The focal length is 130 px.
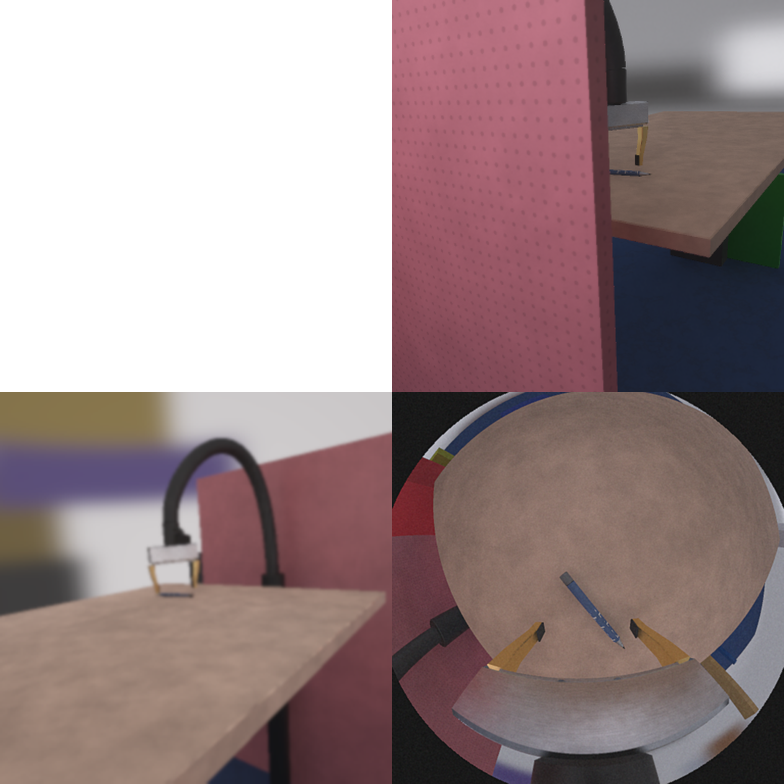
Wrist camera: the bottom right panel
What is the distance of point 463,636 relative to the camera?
313 millimetres

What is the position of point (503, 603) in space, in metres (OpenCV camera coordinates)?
(-0.128, 0.024, 0.169)

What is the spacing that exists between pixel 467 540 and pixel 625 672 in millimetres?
367

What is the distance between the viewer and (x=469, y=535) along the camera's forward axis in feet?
0.462

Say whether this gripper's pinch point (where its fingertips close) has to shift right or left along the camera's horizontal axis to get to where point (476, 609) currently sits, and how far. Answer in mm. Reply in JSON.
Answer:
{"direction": "left", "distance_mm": 197}

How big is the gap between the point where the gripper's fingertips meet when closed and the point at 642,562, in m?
0.107

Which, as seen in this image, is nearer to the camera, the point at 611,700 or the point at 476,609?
the point at 611,700

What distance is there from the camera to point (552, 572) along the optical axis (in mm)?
159

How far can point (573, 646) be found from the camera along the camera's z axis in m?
0.186

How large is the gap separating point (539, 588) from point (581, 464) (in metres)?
0.182

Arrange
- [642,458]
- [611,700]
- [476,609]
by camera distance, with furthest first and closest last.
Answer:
1. [476,609]
2. [642,458]
3. [611,700]

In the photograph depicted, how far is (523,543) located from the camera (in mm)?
149

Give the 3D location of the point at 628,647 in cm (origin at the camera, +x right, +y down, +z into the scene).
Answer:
(6.4, 9.6, 18.9)

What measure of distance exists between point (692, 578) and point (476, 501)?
377mm

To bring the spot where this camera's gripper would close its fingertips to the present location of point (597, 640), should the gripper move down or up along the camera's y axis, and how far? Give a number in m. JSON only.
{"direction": "down", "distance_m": 0.029}

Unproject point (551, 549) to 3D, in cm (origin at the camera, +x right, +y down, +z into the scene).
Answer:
(-4.5, -4.8, 15.2)

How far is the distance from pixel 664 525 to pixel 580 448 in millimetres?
167

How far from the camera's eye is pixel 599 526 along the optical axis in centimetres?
14.6

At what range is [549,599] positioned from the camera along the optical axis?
0.168m

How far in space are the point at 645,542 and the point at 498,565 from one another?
203 mm

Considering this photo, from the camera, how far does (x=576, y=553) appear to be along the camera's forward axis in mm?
154

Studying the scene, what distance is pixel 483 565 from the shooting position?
15.4 centimetres

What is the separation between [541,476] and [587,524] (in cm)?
10.1

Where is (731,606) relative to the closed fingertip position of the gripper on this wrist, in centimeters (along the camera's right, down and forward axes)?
(35.5, -0.2, 2.2)

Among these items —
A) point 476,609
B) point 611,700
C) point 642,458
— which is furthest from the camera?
point 476,609
